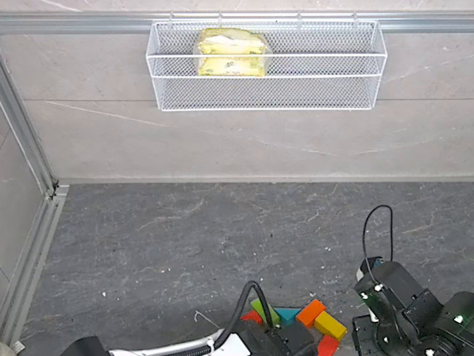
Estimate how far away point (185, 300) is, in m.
1.020
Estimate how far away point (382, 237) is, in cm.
112.8
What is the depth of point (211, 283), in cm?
104.6
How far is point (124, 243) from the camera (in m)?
1.115
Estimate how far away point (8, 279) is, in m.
1.105
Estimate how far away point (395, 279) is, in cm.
58.9
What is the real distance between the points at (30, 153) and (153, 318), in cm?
52.3
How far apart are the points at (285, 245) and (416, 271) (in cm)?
29.3
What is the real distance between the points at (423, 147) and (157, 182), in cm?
66.7
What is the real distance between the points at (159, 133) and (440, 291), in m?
0.724
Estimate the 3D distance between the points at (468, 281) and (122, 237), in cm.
77.6
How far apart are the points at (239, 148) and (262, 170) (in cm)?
9.1
